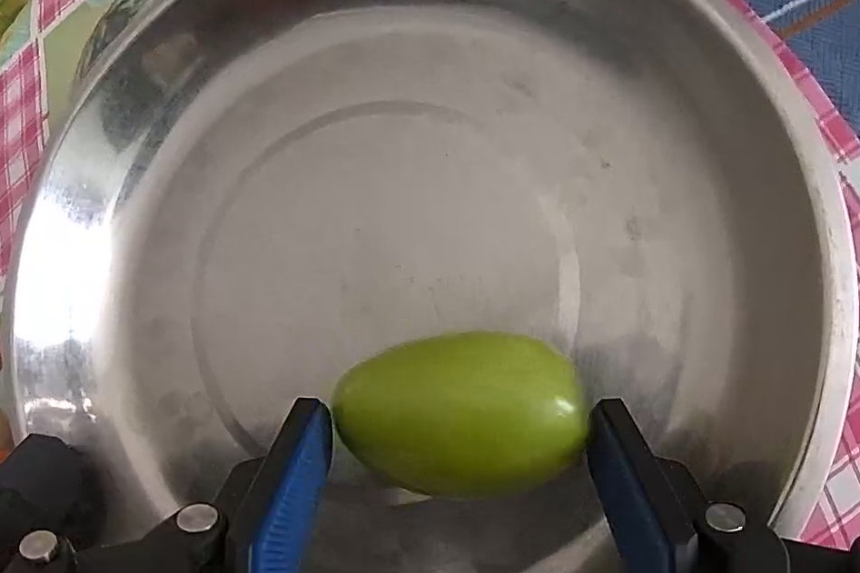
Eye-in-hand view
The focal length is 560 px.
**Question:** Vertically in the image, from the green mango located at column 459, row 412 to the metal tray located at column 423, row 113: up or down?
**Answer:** up

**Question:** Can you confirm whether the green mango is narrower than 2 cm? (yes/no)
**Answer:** No

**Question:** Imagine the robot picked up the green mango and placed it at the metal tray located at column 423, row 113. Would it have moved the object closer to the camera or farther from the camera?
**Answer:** farther

